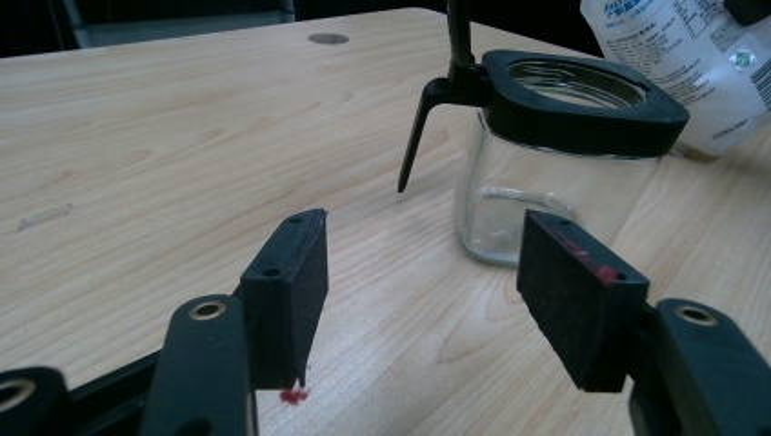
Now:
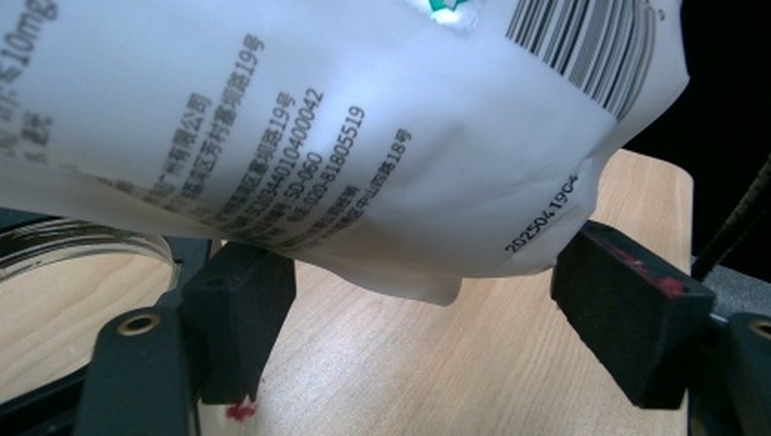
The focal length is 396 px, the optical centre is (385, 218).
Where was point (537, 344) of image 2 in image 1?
out of view
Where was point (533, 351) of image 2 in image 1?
out of view
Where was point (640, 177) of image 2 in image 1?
out of view
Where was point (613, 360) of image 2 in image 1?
on the gripper
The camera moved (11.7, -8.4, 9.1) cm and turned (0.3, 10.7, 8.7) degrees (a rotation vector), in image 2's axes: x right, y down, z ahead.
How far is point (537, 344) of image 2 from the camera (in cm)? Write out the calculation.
Match in image 1: out of view, so can't triangulate
Estimated depth ~ 18.4 cm
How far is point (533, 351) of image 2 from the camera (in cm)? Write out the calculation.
Match in image 1: out of view, so can't triangulate
Estimated depth ~ 18.1 cm
